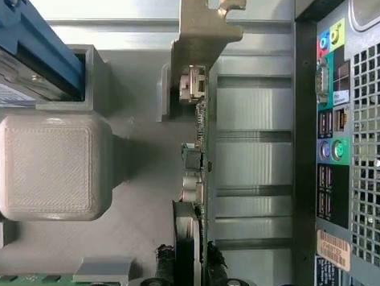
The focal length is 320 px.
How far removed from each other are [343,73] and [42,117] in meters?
0.172

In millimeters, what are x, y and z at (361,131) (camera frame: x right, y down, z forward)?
(92, -6, 174)

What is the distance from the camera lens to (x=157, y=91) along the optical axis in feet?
0.742

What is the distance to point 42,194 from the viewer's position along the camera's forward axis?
0.265 feet

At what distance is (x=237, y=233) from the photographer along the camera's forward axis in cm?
23.3

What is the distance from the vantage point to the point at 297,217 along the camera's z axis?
21.9cm

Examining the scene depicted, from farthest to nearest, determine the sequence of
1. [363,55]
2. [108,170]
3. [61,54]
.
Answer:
[363,55], [61,54], [108,170]

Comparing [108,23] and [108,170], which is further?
[108,23]

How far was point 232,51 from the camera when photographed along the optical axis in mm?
237

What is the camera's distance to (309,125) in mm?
220

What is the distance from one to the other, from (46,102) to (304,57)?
0.557ft

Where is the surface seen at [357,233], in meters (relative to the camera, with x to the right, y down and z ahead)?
(0.092, 0.050, 0.175)

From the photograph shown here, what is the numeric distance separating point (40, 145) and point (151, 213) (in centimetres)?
15.1

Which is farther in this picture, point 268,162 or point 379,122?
point 268,162

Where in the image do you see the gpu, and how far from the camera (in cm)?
(190, 208), 15.2 cm

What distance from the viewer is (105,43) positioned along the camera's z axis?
231mm

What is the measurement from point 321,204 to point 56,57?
18.2 cm

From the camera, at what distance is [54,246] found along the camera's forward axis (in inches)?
8.48
